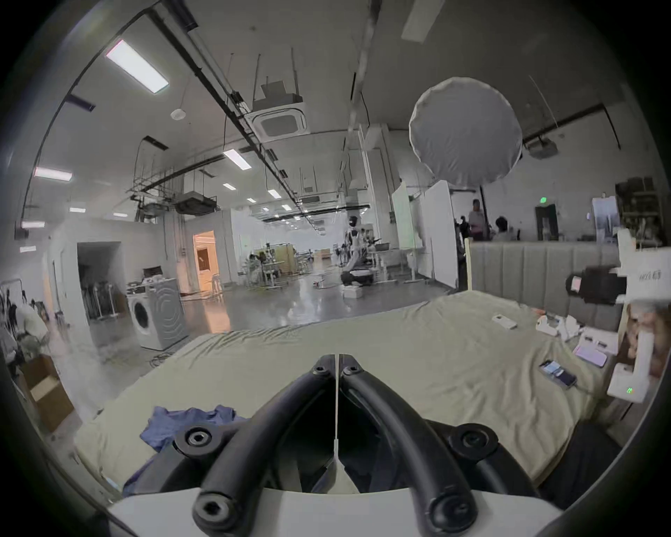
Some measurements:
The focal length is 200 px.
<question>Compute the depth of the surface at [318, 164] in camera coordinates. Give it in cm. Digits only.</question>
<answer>765.7</answer>
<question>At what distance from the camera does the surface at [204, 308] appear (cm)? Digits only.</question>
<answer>398.9</answer>
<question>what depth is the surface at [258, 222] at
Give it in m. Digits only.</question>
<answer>7.540</answer>
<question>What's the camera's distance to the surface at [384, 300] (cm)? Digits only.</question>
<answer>304.3</answer>
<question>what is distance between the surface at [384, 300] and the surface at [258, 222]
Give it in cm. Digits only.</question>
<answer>641.9</answer>
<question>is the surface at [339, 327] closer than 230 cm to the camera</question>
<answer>Yes</answer>
